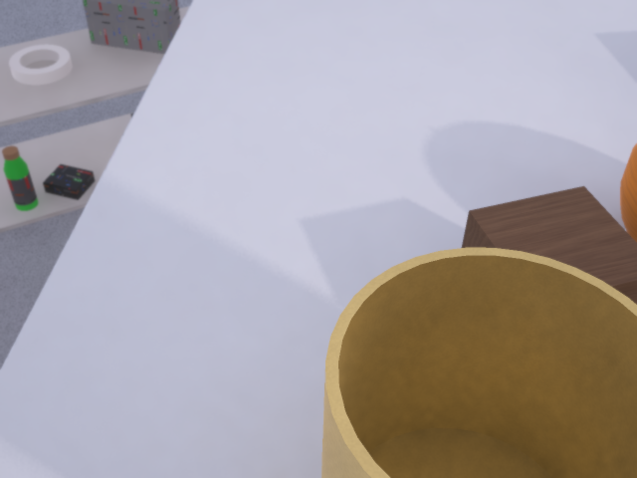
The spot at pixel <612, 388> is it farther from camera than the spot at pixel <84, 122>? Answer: no
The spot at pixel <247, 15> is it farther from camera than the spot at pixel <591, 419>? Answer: yes
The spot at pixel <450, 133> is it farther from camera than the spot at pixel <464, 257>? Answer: yes
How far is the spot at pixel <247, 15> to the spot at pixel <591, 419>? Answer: about 14.0 inches
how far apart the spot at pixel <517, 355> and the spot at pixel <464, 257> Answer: about 1.7 inches
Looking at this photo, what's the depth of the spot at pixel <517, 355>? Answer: about 8.9 inches
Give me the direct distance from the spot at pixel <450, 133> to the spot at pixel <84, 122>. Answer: about 61.4 inches
